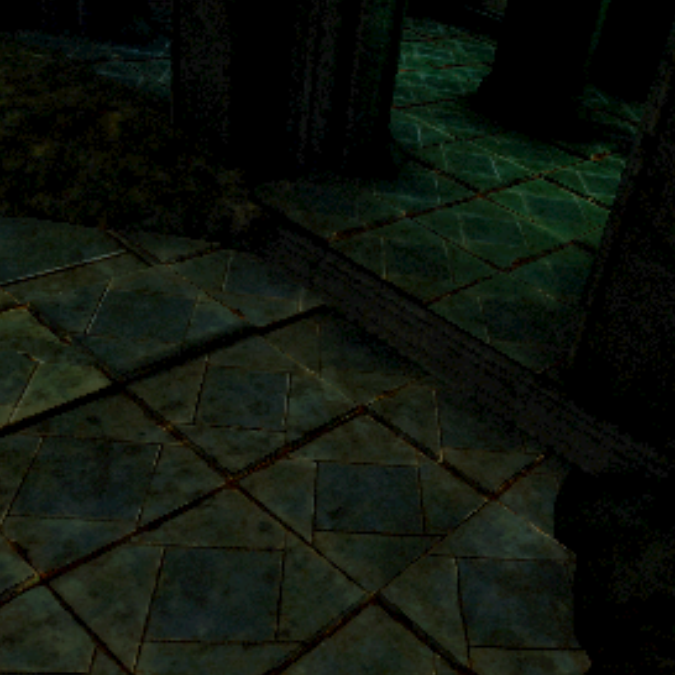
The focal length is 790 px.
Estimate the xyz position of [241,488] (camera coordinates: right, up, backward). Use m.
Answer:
(-0.39, -0.64, -3.38)

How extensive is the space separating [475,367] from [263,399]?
1.12 metres

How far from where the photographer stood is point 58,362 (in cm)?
390

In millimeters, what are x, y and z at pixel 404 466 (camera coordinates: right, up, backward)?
(317, -595, -3604)

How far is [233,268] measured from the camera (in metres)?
4.84

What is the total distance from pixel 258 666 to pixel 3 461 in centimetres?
140

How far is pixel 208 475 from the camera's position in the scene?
3.43 meters

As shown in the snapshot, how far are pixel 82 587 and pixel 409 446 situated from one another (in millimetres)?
1519

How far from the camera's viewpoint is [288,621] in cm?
285

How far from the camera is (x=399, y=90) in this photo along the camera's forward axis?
771cm

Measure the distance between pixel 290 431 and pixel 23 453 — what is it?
1083 millimetres

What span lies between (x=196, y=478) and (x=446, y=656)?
1287 mm

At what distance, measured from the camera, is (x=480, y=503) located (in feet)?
11.3

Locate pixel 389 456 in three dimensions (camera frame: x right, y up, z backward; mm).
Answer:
(252, -555, -3654)

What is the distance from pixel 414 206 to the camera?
18.0 feet

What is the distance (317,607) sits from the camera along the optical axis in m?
2.91

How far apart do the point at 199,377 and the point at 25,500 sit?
1.00 metres

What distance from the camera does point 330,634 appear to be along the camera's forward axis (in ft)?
9.30
